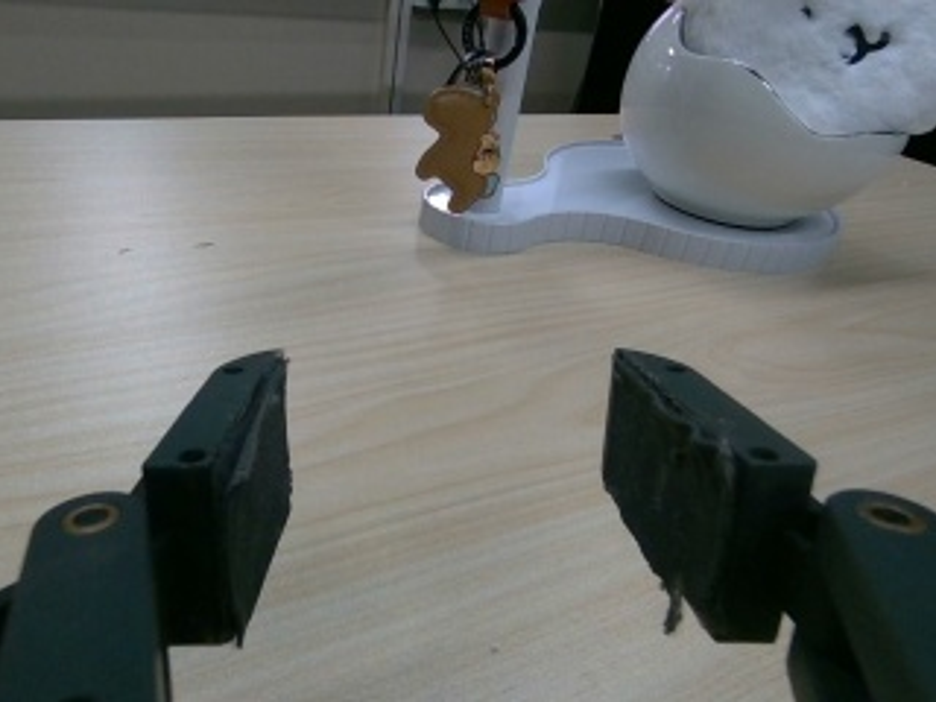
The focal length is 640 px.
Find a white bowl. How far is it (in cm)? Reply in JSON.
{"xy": [732, 159], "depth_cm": 28.9}
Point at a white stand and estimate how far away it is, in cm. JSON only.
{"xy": [589, 200], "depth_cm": 33.3}
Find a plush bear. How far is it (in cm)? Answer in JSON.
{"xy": [873, 65], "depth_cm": 28.3}
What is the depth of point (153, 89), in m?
1.42
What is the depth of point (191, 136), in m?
0.40
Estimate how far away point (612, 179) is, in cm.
36.4
